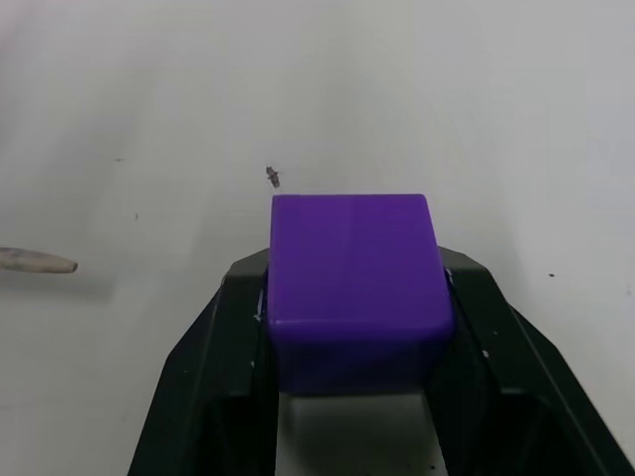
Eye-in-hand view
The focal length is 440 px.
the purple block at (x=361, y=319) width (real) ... 2.8 centimetres
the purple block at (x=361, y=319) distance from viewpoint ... 6.6 centimetres
